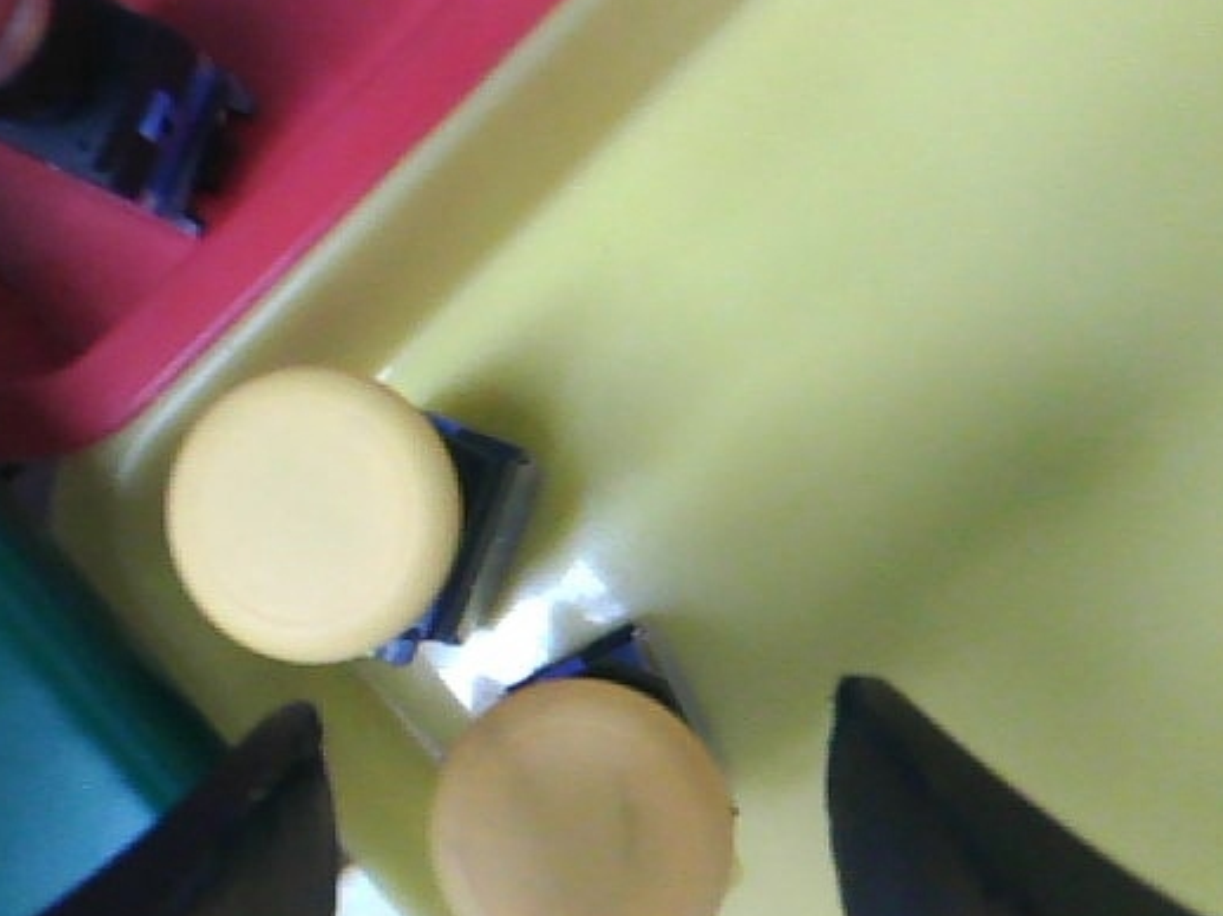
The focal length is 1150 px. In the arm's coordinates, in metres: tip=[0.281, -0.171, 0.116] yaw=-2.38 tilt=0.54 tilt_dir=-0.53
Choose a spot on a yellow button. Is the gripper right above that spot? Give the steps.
Yellow button: at (584, 829)
Spot straight below the gripper: (617, 760)
Offset right in the image ≈ -0.005 m
Offset up in the image ≈ -0.008 m
Image right, in the arm's axes = (cos(yaw), sin(yaw)) = (cos(-2.38), sin(-2.38)) = (-0.724, -0.690)
Image up, in the arm's axes = (-sin(yaw), cos(yaw)) = (0.690, -0.724)
Move = offset right · image right + offset up · image up = -0.005 · (-0.724, -0.690) + (-0.008) · (0.690, -0.724) = (-0.002, 0.009) m
Goal = tip + move = (0.281, -0.171) + (-0.002, 0.009) = (0.279, -0.162) m
Distance to move = √((-0.002)² + 0.009²) = 0.009 m
Lined up (within 0.02 m)? 0.009 < 0.02, so yes
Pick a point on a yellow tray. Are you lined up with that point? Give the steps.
Yellow tray: at (952, 326)
Spot straight below the gripper: (617, 760)
Offset right in the image ≈ 0.054 m
Offset up in the image ≈ 0.068 m
Image right, in the arm's axes = (cos(yaw), sin(yaw)) = (cos(-2.38), sin(-2.38)) = (-0.724, -0.690)
Image up, in the arm's axes = (-sin(yaw), cos(yaw)) = (0.690, -0.724)
Move = offset right · image right + offset up · image up = 0.054 · (-0.724, -0.690) + 0.068 · (0.690, -0.724) = (0.008, -0.086) m
Goal = tip + move = (0.281, -0.171) + (0.008, -0.086) = (0.289, -0.257) m
Distance to move = √(0.008² + (-0.086)²) = 0.086 m
Lined up (within 0.02 m)? 0.086 ≥ 0.02, so no
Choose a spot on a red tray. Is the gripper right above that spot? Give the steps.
Red tray: at (374, 90)
Spot straight below the gripper: (617, 760)
Offset right in the image ≈ -0.041 m
Offset up in the image ≈ 0.107 m
Image right, in the arm's axes = (cos(yaw), sin(yaw)) = (cos(-2.38), sin(-2.38)) = (-0.724, -0.690)
Image up, in the arm's axes = (-sin(yaw), cos(yaw)) = (0.690, -0.724)
Move = offset right · image right + offset up · image up = -0.041 · (-0.724, -0.690) + 0.107 · (0.690, -0.724) = (0.104, -0.049) m
Goal = tip + move = (0.281, -0.171) + (0.104, -0.049) = (0.385, -0.220) m
Distance to move = √(0.104² + (-0.049)²) = 0.115 m
Lined up (within 0.02 m)? 0.115 ≥ 0.02, so no
